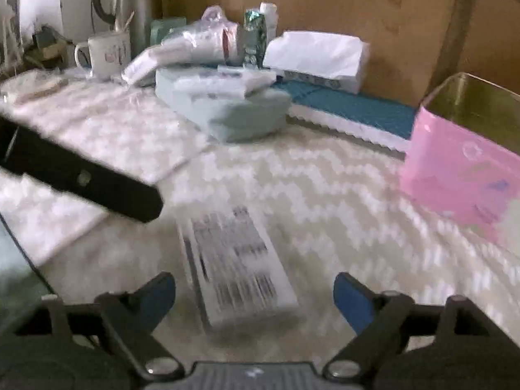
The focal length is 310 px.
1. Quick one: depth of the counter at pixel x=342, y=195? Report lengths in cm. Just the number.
21.5
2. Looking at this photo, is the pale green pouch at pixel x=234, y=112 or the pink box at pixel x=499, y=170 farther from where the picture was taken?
pale green pouch
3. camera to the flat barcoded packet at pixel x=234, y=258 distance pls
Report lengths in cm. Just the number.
17.2
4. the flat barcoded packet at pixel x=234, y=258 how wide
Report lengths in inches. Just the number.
2.0
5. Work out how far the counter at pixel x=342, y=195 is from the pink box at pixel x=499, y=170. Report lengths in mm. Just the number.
117
